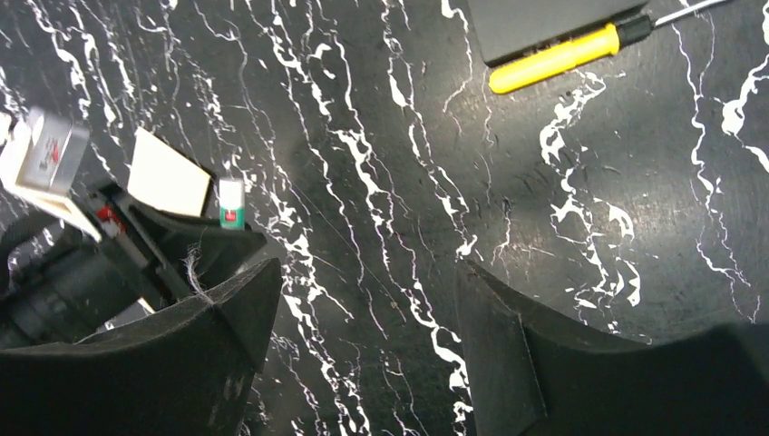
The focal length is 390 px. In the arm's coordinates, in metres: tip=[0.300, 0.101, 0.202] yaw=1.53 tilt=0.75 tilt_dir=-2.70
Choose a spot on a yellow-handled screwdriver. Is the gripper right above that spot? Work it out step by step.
Yellow-handled screwdriver: pixel (599, 44)
Spot straight below the gripper: (465, 194)
Offset right in the image ~ 0.086 m
Offset up in the image ~ 0.104 m
Image right, in the arm's axes = (cos(yaw), sin(yaw)) = (cos(1.53), sin(1.53)) = (0.041, 0.999)
Image up, in the arm's axes = (-sin(yaw), cos(yaw)) = (-0.999, 0.041)
Move = offset right * image right + offset up * image up = 0.086 * (0.041, 0.999) + 0.104 * (-0.999, 0.041) = (-0.100, 0.090) m
Goal = tip + move = (0.300, 0.101) + (-0.100, 0.090) = (0.200, 0.191) m
Distance to move = sqrt((-0.100)**2 + 0.090**2) = 0.135 m
Lined up (within 0.02 m)? 0.135 >= 0.02, so no
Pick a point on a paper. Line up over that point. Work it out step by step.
Paper: pixel (169, 182)
Spot straight below the gripper: (465, 194)
Offset right in the image ~ -0.327 m
Offset up in the image ~ -0.003 m
Image right, in the arm's axes = (cos(yaw), sin(yaw)) = (cos(1.53), sin(1.53)) = (0.041, 0.999)
Image up, in the arm's axes = (-sin(yaw), cos(yaw)) = (-0.999, 0.041)
Move = offset right * image right + offset up * image up = -0.327 * (0.041, 0.999) + (-0.003) * (-0.999, 0.041) = (-0.010, -0.327) m
Goal = tip + move = (0.300, 0.101) + (-0.010, -0.327) = (0.290, -0.226) m
Distance to move = sqrt((-0.010)**2 + (-0.327)**2) = 0.327 m
Already lined up (within 0.02 m)? 0.327 >= 0.02, so no
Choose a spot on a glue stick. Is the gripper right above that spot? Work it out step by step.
Glue stick: pixel (230, 188)
Spot straight below the gripper: (465, 194)
Offset right in the image ~ -0.178 m
Offset up in the image ~ 0.006 m
Image right, in the arm's axes = (cos(yaw), sin(yaw)) = (cos(1.53), sin(1.53)) = (0.041, 0.999)
Image up, in the arm's axes = (-sin(yaw), cos(yaw)) = (-0.999, 0.041)
Move = offset right * image right + offset up * image up = -0.178 * (0.041, 0.999) + 0.006 * (-0.999, 0.041) = (-0.013, -0.178) m
Goal = tip + move = (0.300, 0.101) + (-0.013, -0.178) = (0.287, -0.077) m
Distance to move = sqrt((-0.013)**2 + (-0.178)**2) = 0.178 m
Lined up (within 0.02 m)? 0.178 >= 0.02, so no
